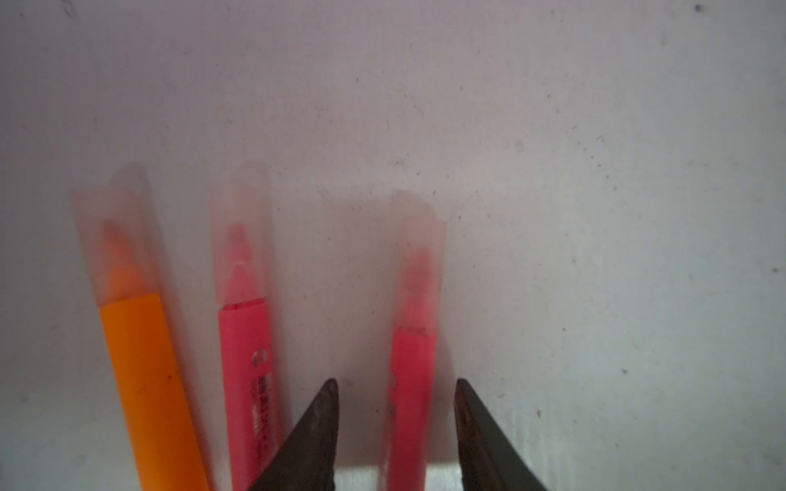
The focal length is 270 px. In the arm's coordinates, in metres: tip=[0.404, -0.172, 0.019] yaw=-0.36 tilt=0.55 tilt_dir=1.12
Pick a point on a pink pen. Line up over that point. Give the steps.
Pink pen: pixel (411, 383)
Where the gripper would land: (395, 396)
Offset right in the image ~ 0.005 m
Offset up in the image ~ 0.005 m
Image right, in the arm's axes = (cos(yaw), sin(yaw)) = (cos(-0.36), sin(-0.36)) = (0.936, -0.352)
Image up, in the arm's axes = (-sin(yaw), cos(yaw)) = (0.352, 0.936)
Move = offset right * image right + offset up * image up = 0.005 * (0.936, -0.352) + 0.005 * (0.352, 0.936) = (0.006, 0.003) m
Target = tip + move = (0.404, -0.172) + (0.006, 0.003) = (0.410, -0.169) m
Length of the move = sqrt(0.006**2 + 0.003**2) = 0.007 m
Lined up before moving (within 0.02 m)? 0.007 < 0.02, so yes
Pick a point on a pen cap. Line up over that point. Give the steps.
Pen cap: pixel (419, 255)
Where the gripper would land: (395, 396)
Offset right in the image ~ 0.009 m
Offset up in the image ~ 0.046 m
Image right, in the arm's axes = (cos(yaw), sin(yaw)) = (cos(-0.36), sin(-0.36)) = (0.936, -0.352)
Image up, in the arm's axes = (-sin(yaw), cos(yaw)) = (0.352, 0.936)
Move = offset right * image right + offset up * image up = 0.009 * (0.936, -0.352) + 0.046 * (0.352, 0.936) = (0.025, 0.040) m
Target = tip + move = (0.404, -0.172) + (0.025, 0.040) = (0.429, -0.132) m
Length of the move = sqrt(0.025**2 + 0.040**2) = 0.047 m
Lined up before moving (within 0.02 m)? 0.047 >= 0.02, so no
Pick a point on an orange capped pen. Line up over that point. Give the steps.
Orange capped pen: pixel (145, 383)
Where the gripper would land: (395, 396)
Offset right in the image ~ -0.082 m
Offset up in the image ~ 0.007 m
Image right, in the arm's axes = (cos(yaw), sin(yaw)) = (cos(-0.36), sin(-0.36)) = (0.936, -0.352)
Image up, in the arm's axes = (-sin(yaw), cos(yaw)) = (0.352, 0.936)
Move = offset right * image right + offset up * image up = -0.082 * (0.936, -0.352) + 0.007 * (0.352, 0.936) = (-0.074, 0.035) m
Target = tip + move = (0.404, -0.172) + (-0.074, 0.035) = (0.330, -0.137) m
Length of the move = sqrt((-0.074)**2 + 0.035**2) = 0.082 m
Lined up before moving (within 0.02 m)? 0.082 >= 0.02, so no
